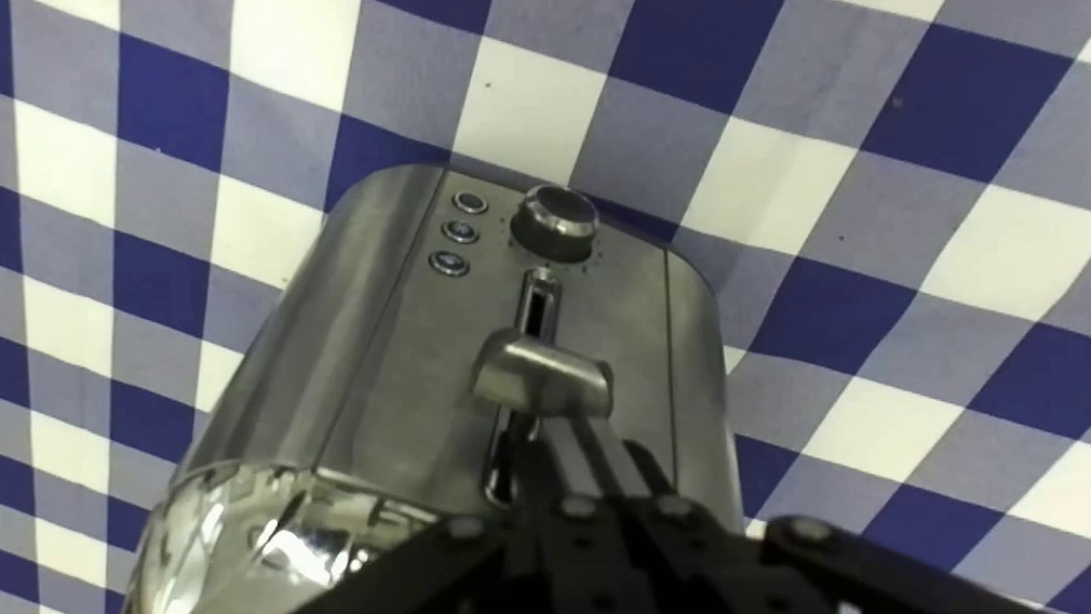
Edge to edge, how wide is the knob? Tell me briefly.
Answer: About 2.6 cm.
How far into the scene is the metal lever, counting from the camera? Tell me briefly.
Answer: Looks like 17.7 cm.
